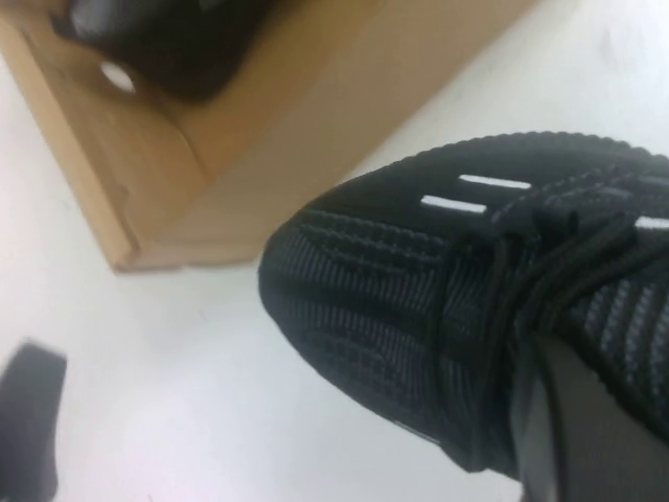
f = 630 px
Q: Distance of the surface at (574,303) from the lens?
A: Depth: 12.6 cm.
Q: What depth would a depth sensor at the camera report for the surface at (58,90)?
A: About 41.7 cm.
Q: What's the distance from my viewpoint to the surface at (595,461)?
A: Roughly 7.6 cm.
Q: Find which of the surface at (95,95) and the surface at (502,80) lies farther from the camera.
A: The surface at (95,95) sits farther back.
